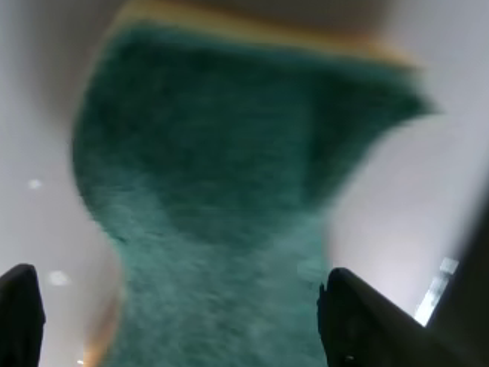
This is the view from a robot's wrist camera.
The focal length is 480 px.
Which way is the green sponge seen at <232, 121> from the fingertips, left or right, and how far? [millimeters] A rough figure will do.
Right: 10 millimetres
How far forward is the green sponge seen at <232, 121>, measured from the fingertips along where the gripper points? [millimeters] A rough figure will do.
12 millimetres
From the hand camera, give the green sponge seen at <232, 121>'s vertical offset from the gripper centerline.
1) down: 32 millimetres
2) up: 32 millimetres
2) up: 32 millimetres
